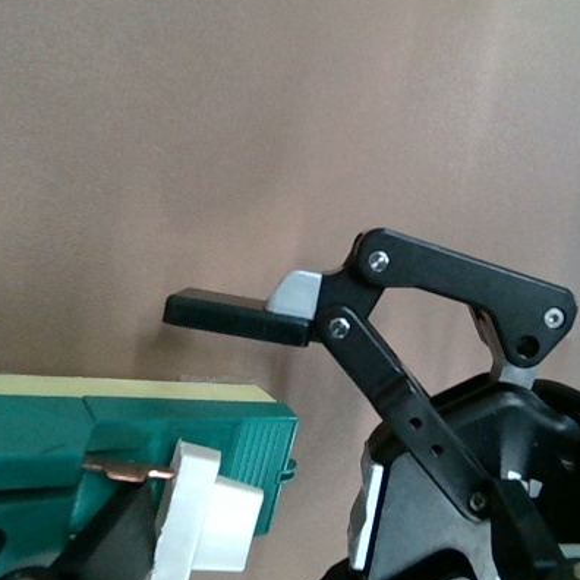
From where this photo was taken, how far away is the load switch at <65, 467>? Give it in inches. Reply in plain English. The estimated depth of the load switch at <65, 467> from the camera is 4.6 inches.
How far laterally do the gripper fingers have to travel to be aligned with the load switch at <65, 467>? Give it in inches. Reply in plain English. The horizontal offset in the image from the tool tip to the load switch at <65, 467> is 2.0 inches to the left.
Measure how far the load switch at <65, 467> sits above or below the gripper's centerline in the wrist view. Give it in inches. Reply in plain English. For the arm to point straight at the load switch at <65, 467>, its up/down shift in the gripper's own frame is 1.1 inches up.
